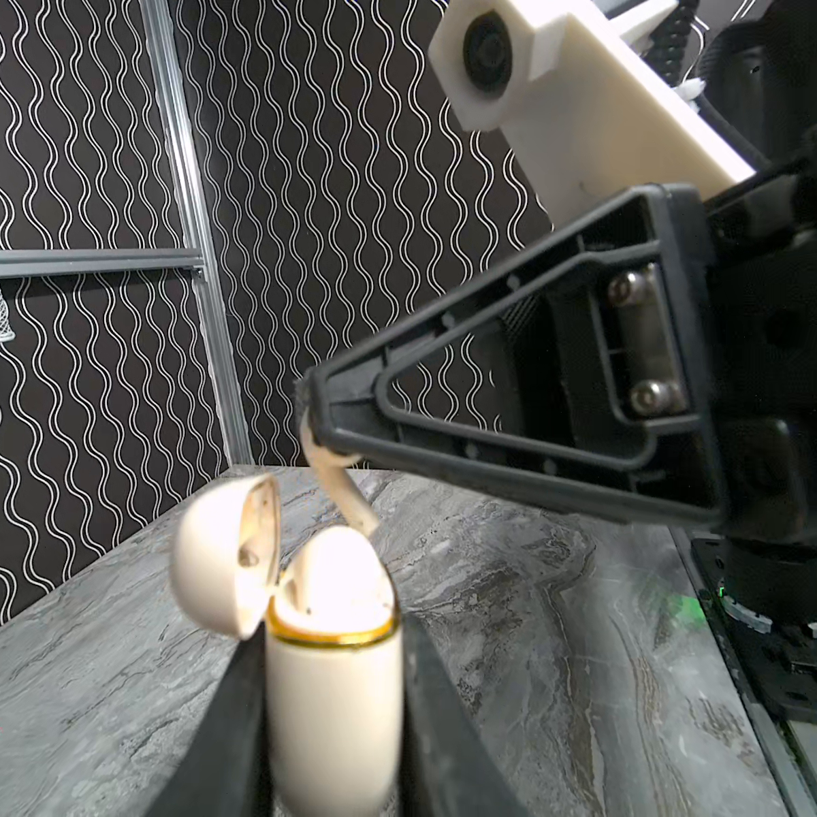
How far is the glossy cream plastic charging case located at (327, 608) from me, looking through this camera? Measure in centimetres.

about 7.0 centimetres

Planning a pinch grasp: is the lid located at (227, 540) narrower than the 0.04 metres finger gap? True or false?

true

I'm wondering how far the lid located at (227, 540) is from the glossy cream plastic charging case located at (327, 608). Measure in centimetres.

about 1.8 centimetres

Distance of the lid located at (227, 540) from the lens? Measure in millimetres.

about 69 millimetres

